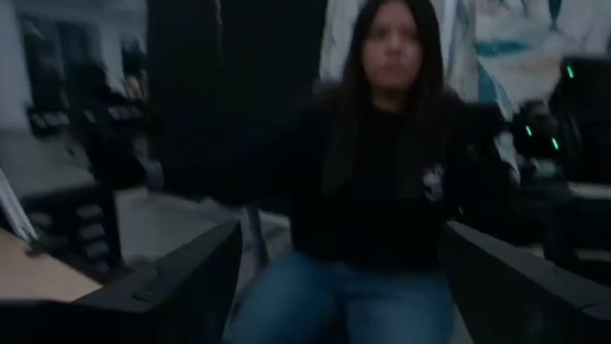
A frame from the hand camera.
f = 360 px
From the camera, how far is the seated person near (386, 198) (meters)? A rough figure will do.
0.69 m
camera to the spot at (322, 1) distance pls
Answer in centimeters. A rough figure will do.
221 cm
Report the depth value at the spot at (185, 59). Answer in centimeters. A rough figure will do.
279 cm
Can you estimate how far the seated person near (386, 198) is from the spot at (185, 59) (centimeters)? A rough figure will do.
254 cm
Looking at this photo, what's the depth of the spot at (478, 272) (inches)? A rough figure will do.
3 in
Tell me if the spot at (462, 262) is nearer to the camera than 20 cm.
yes
